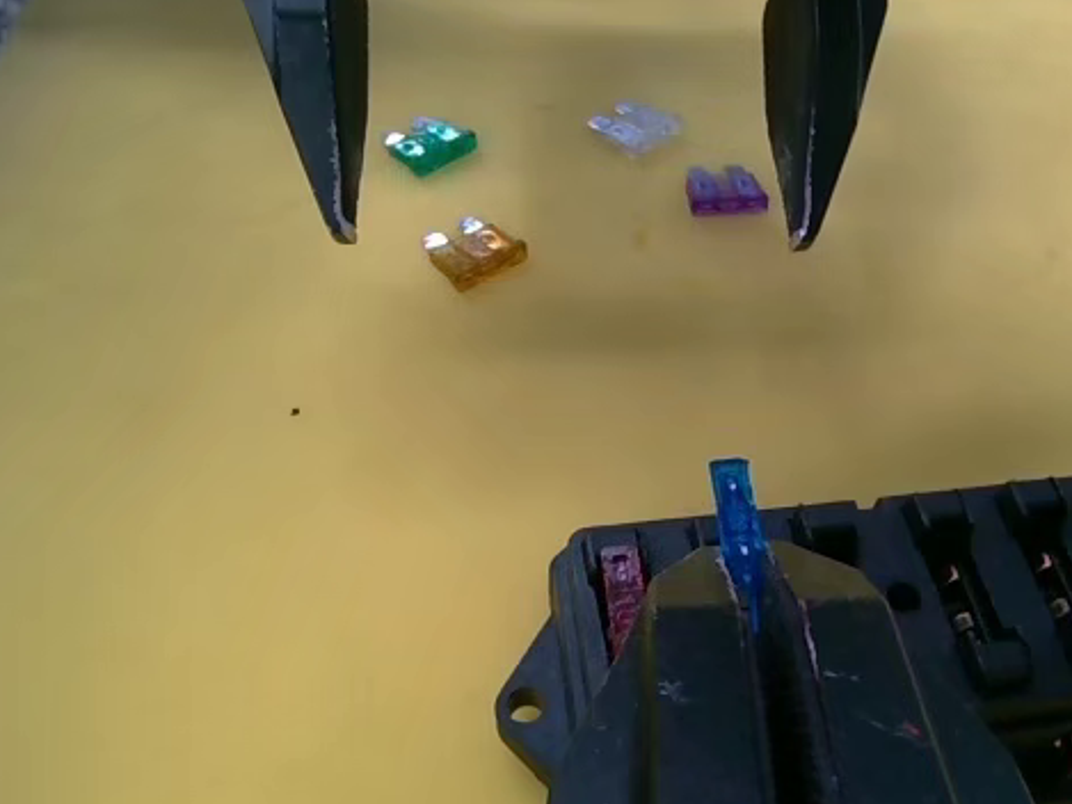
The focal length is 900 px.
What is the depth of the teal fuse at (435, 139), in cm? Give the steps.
Physical span ≈ 1.7 cm
Endpoints: (398, 159), (459, 128)
Span in the image = sqrt((459 - 398)^2 + (159 - 128)^2) = 68 px
Depth = focal length * physical span / span in the image = 900 * 1.7 / 68 = 22.5 cm
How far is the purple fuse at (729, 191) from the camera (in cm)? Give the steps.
Physical span ≈ 1.9 cm
Endpoints: (686, 191), (764, 191)
Span in the image = 764 - 686 = 78 px
Depth = focal length * physical span / span in the image = 900 * 1.9 / 78 = 21.9 cm
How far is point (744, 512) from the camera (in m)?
0.104
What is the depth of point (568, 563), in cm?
14.0
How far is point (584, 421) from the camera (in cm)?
17.6
